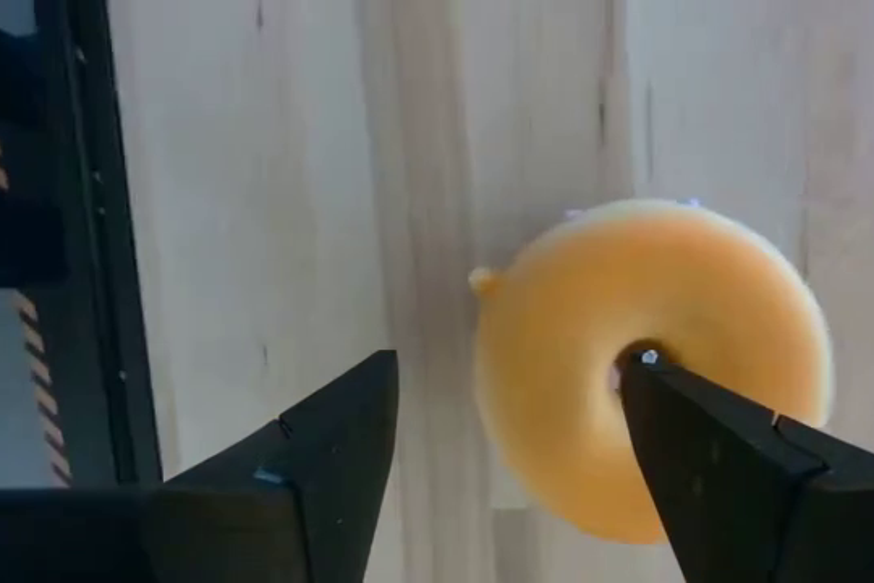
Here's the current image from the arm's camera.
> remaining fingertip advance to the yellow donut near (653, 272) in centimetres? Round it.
1 centimetre.
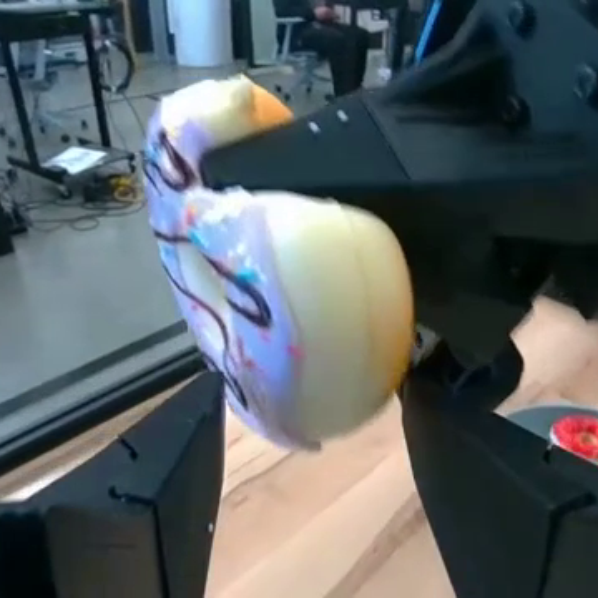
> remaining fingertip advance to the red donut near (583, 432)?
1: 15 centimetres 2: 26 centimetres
2
